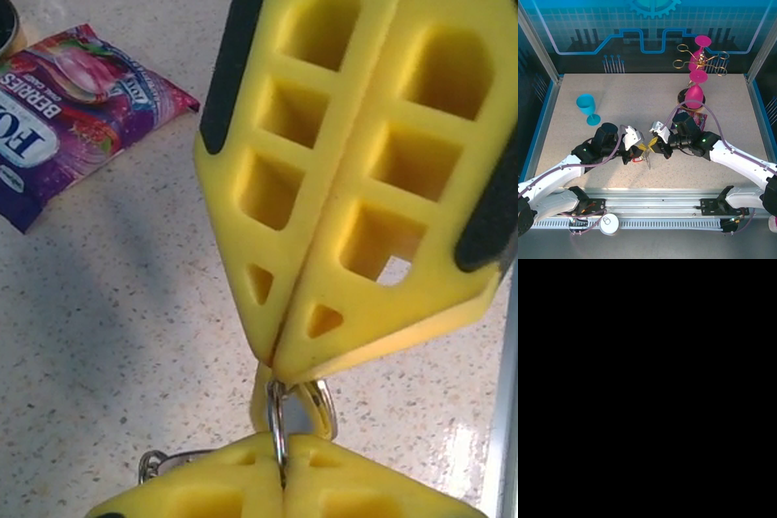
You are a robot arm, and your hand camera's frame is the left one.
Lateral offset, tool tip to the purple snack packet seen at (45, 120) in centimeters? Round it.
left: 16
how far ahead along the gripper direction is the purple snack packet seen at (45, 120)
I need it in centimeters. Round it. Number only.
28
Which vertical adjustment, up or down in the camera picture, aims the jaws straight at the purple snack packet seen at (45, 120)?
up
